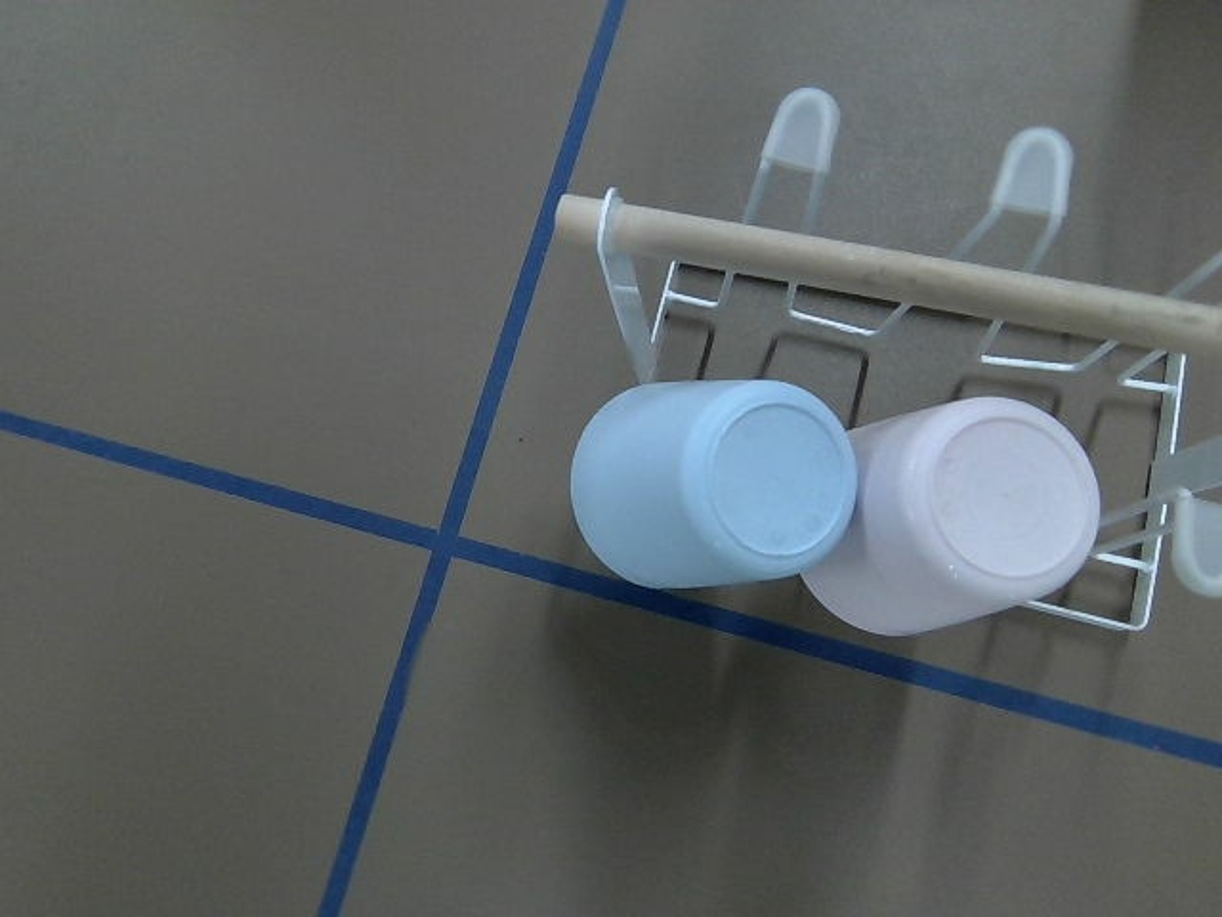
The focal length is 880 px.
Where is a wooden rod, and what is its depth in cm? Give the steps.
Pixel: (1089, 310)
Edge pixels: (912, 303), (920, 256)
Size in the image = sqrt((920 - 912)^2 + (303 - 256)^2) = 48 px
True size ≈ 1.3 cm
Distance = focal length * true size / size in the image = 880 * 1.3 / 48 = 23.8 cm
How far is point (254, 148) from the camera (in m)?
0.47
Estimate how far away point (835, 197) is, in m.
0.43
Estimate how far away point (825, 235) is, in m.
0.42
